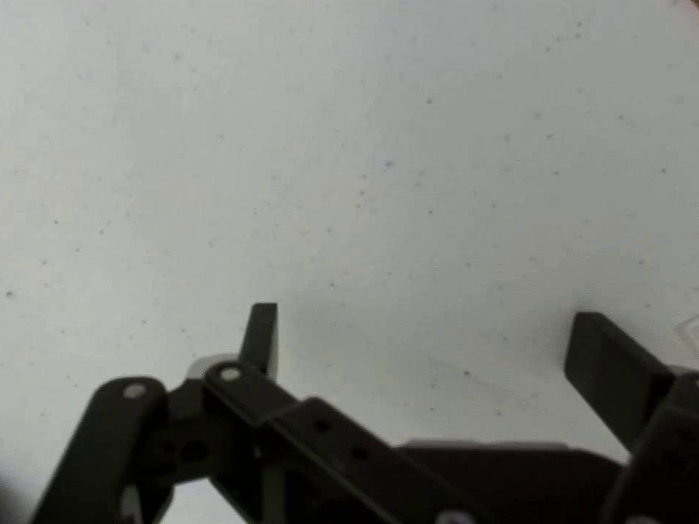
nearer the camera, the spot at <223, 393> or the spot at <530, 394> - the spot at <223, 393>
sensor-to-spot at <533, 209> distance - 16 centimetres
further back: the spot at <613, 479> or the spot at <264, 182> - the spot at <264, 182>
